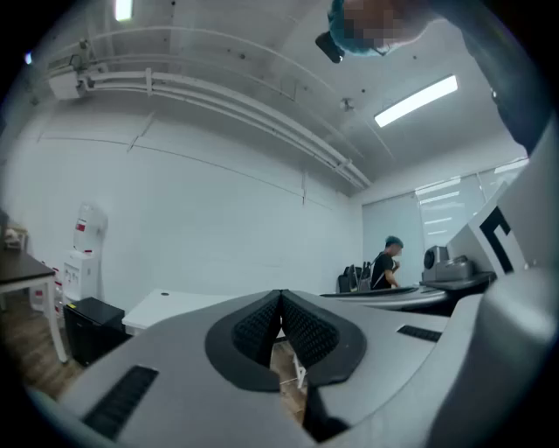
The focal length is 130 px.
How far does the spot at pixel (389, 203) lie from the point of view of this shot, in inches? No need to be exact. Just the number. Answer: 76
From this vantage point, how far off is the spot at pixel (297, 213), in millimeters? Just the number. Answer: 1897
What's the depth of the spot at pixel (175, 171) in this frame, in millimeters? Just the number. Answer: 1189
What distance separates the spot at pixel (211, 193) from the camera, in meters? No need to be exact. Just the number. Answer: 1.37
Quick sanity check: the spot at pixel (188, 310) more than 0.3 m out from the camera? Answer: yes
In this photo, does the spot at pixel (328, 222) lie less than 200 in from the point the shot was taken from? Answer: yes
